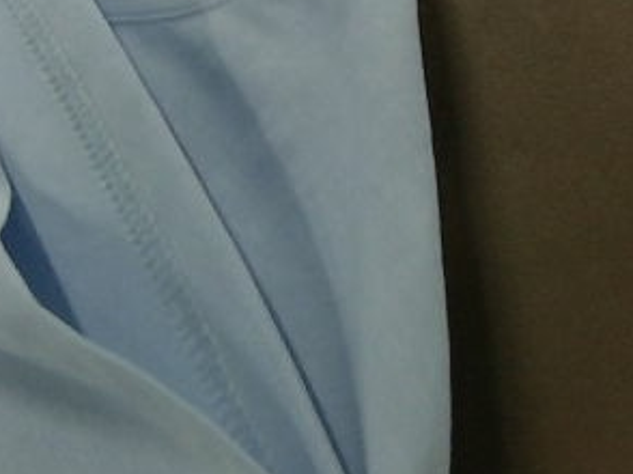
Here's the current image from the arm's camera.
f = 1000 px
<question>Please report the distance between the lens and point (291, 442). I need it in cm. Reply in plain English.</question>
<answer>About 19.4cm.</answer>
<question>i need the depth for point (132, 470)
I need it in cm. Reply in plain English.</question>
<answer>Roughly 21.8cm from the viewpoint.</answer>
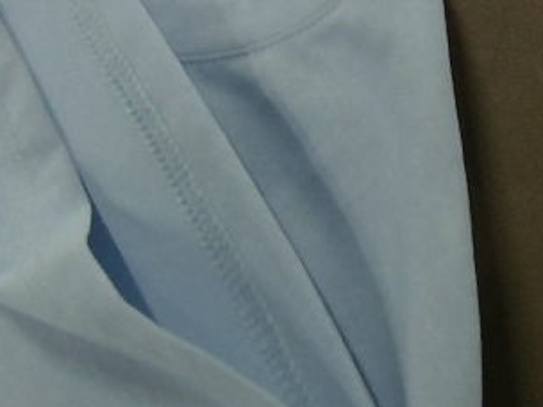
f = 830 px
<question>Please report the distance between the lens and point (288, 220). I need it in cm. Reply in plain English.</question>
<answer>About 21.6cm.</answer>
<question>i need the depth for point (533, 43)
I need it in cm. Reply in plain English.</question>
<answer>Roughly 19.7cm from the viewpoint.</answer>
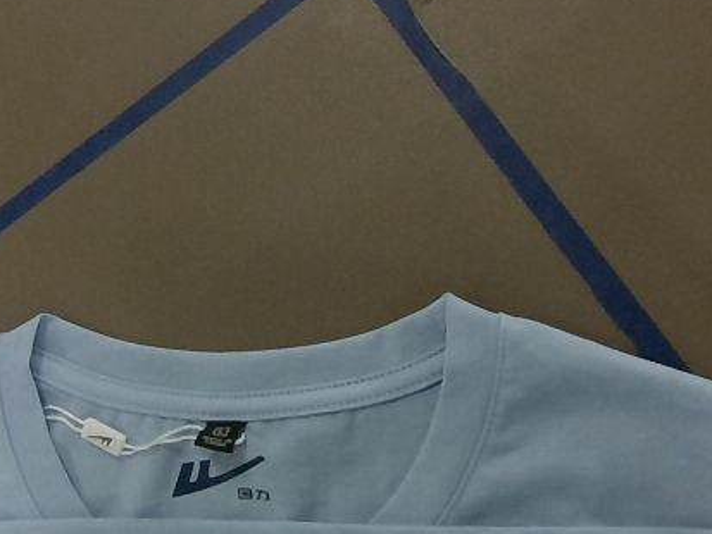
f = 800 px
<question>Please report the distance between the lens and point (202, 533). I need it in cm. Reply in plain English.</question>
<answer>About 27.9cm.</answer>
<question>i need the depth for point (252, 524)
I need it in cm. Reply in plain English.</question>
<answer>Roughly 27.6cm from the viewpoint.</answer>
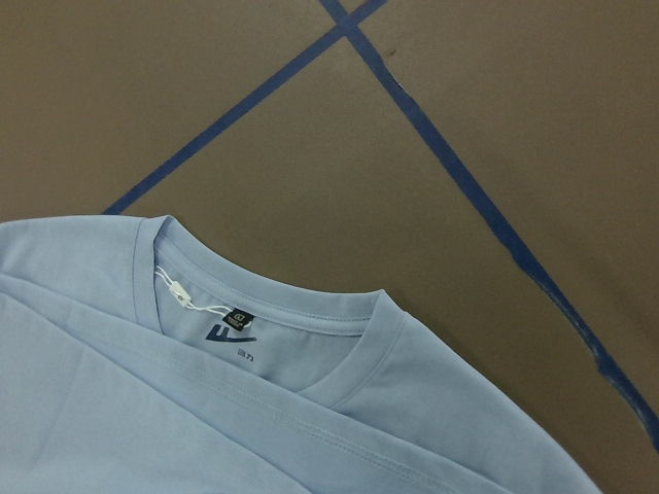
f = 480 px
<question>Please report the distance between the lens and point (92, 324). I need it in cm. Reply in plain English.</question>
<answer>About 34.0cm.</answer>
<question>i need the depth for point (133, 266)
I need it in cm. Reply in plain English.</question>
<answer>Roughly 33.7cm from the viewpoint.</answer>
